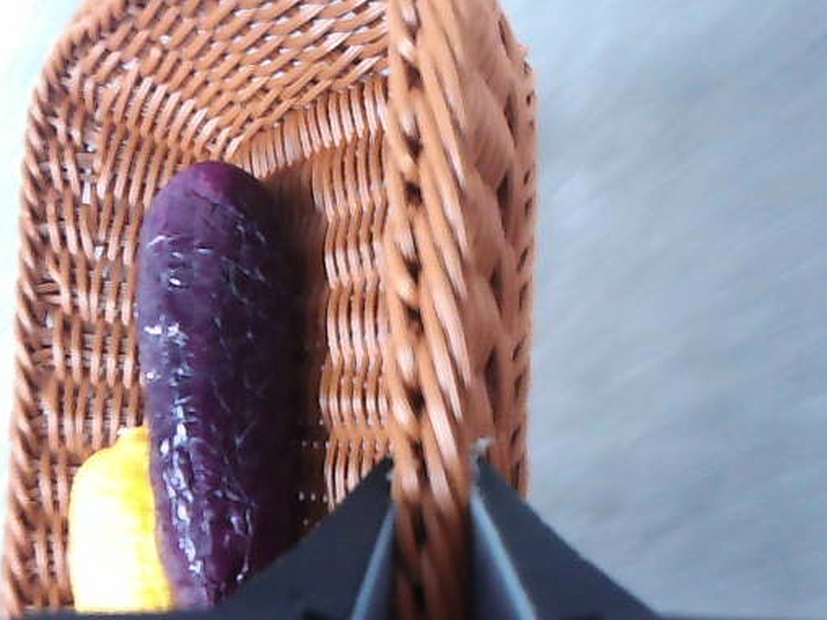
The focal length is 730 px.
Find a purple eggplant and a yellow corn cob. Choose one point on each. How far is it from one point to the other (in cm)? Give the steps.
Purple eggplant: at (218, 384), depth ≈ 20.2 cm
Yellow corn cob: at (116, 531), depth ≈ 20.8 cm
Difference across the image ≈ 5.2 cm
Depth difference = 20.8 − 20.2 = 0.6 cm
Total distance = √(difference across the image² + depth difference²) = √(5.2² + 0.6²) = 5.2 cm
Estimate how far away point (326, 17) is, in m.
0.220
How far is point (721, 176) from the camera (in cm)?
34.6
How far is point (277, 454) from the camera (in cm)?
20.7
